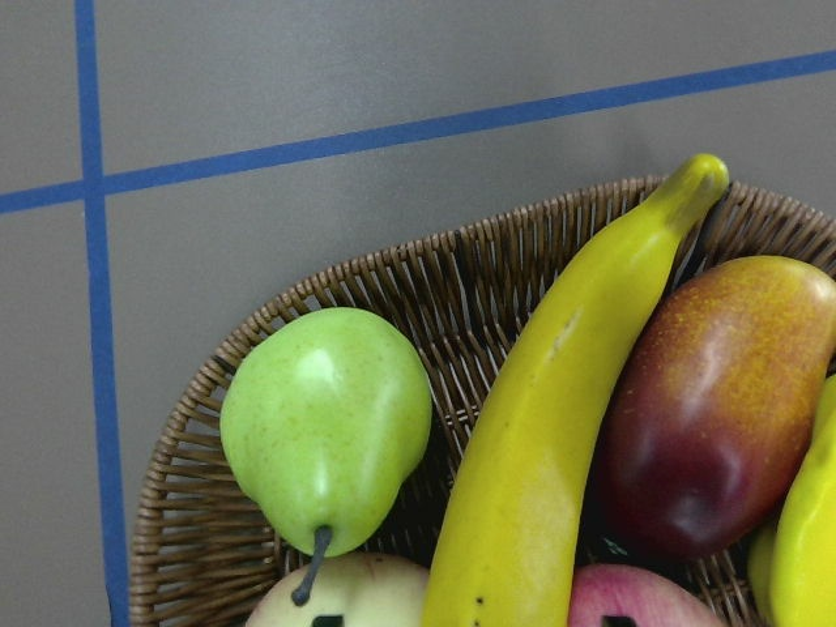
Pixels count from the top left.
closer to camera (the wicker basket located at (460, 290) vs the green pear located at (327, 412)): the green pear
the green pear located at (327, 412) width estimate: 72 mm
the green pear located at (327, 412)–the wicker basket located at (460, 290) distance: 88 mm
